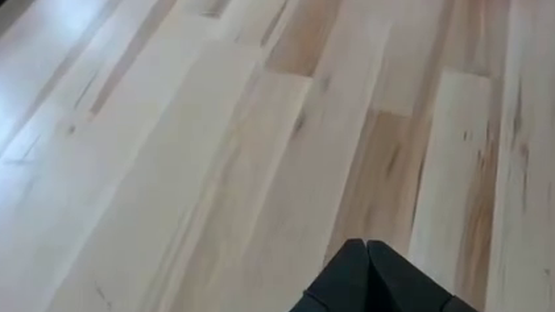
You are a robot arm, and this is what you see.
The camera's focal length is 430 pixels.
(1) The spot at pixel (156, 32) closer than 56 cm to the lens? Yes or no?
Solution: Yes
(2) Estimate the distance between the camera and the spot at pixel (87, 48). [cm]
Solution: It's about 35.5 cm away.
(3) From the camera's viewpoint, is the spot at pixel (75, 299) closer in than the spot at pixel (58, 63)? Yes or no?
Solution: Yes
(4) Which of the spot at pixel (493, 38) and the spot at pixel (459, 249) is the camera farther from?
Solution: The spot at pixel (493, 38) is deeper.
(5) Give an estimate of the distance between the spot at pixel (493, 38) and the spot at pixel (87, 48). [cm]
Solution: Around 31.1 cm.
(6) Estimate the camera's range to the spot at pixel (338, 102). [cm]
Solution: I'd say 29.4 cm.
(7) So how far is the spot at pixel (156, 32) from the spot at pixel (58, 63)? [cm]
Solution: 7.5 cm or so.
(8) how far between the spot at pixel (75, 299) and the spot at pixel (338, 102)
[cm]
Solution: About 19.7 cm apart.
